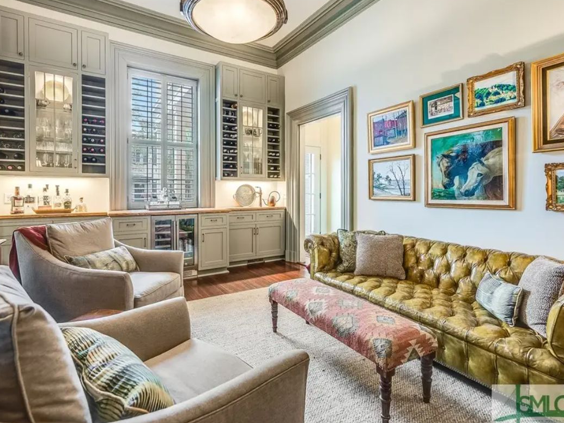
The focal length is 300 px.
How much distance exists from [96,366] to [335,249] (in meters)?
2.70

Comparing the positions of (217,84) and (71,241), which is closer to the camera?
(71,241)

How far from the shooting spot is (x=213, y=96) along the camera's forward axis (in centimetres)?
498

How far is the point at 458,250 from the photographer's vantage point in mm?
2702

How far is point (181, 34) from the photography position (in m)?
4.65

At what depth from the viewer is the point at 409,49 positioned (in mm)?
3398

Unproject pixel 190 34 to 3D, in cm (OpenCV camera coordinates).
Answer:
(-148, -285, 469)

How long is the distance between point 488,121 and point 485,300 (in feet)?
5.24

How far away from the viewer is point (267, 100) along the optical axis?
5403 mm

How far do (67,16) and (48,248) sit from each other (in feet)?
11.5

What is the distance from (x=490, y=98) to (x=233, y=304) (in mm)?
3222

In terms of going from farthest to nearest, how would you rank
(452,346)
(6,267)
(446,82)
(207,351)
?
1. (446,82)
2. (452,346)
3. (207,351)
4. (6,267)

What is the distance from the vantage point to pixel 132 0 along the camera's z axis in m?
4.02

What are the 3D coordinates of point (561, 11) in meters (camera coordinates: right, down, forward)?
(2.11, -1.51, 2.33)

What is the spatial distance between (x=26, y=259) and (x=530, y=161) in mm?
4098

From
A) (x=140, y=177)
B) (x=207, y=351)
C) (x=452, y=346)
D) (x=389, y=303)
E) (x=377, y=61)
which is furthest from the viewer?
(x=140, y=177)

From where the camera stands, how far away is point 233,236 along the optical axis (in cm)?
497

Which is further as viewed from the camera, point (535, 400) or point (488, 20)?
point (488, 20)

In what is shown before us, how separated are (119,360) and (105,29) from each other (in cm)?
492

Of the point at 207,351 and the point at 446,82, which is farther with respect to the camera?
the point at 446,82

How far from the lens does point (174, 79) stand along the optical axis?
4733 mm

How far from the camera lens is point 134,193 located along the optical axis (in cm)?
441

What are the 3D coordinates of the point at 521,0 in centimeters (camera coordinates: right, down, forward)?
(198, -175, 254)
